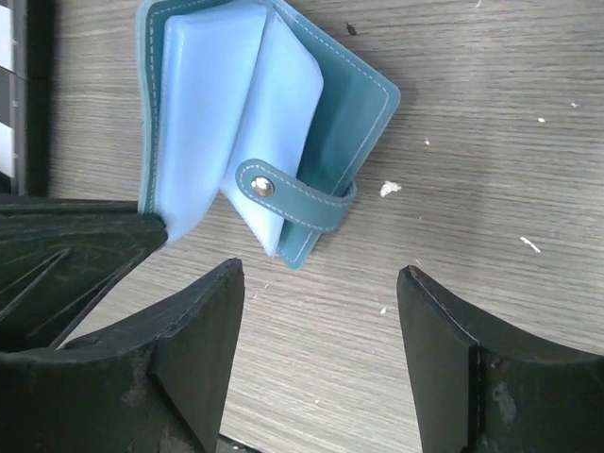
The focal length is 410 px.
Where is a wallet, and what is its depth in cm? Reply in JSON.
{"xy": [268, 108], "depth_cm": 15.4}
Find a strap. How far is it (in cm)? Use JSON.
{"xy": [315, 209], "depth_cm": 16.4}
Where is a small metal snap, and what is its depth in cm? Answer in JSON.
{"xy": [262, 188], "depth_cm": 16.0}
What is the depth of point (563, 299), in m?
0.172
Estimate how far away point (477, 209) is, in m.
0.178
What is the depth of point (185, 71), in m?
0.132
